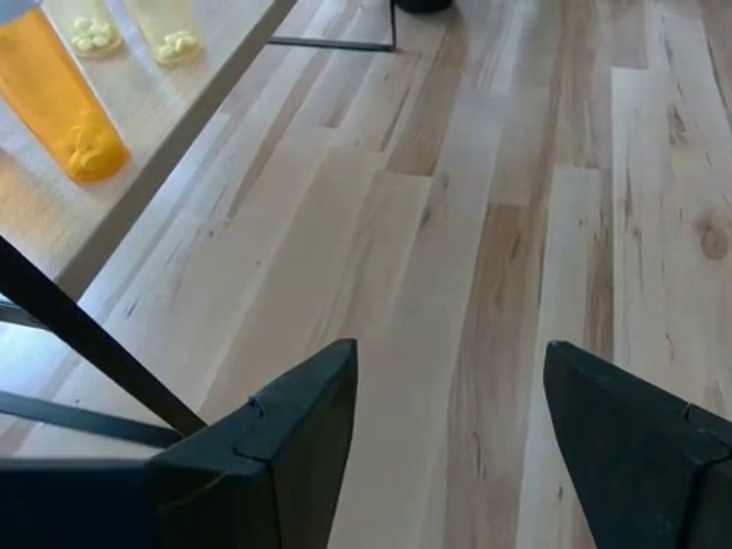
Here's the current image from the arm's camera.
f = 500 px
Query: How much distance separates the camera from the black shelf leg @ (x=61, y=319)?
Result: 16.0 centimetres
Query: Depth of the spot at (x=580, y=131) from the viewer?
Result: 39.1 centimetres
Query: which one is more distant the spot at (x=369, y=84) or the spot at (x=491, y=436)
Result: The spot at (x=369, y=84)
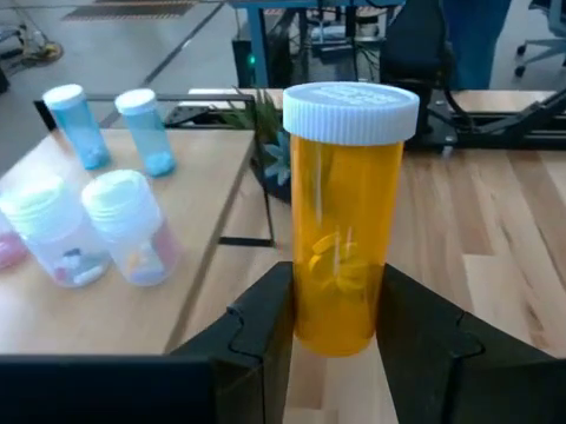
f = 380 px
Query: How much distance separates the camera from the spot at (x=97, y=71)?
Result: 316.6 centimetres
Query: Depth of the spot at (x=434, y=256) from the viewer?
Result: 40.5 centimetres
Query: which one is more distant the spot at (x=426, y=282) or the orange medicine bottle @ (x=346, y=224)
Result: The spot at (x=426, y=282)
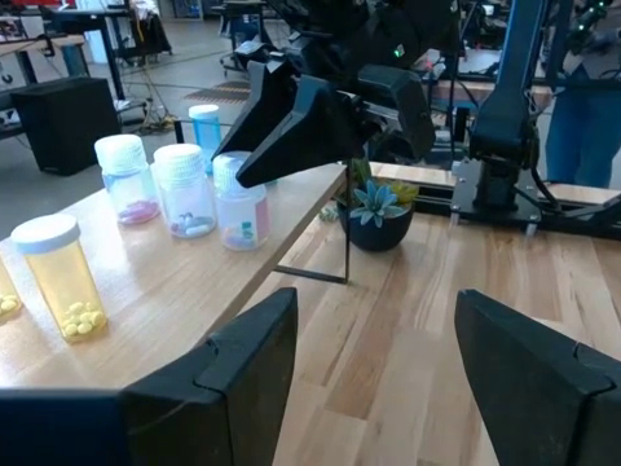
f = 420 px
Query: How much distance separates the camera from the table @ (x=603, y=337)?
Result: 39.9 centimetres
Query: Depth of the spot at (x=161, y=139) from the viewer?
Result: 367.0 centimetres
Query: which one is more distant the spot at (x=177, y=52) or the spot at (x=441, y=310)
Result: The spot at (x=177, y=52)
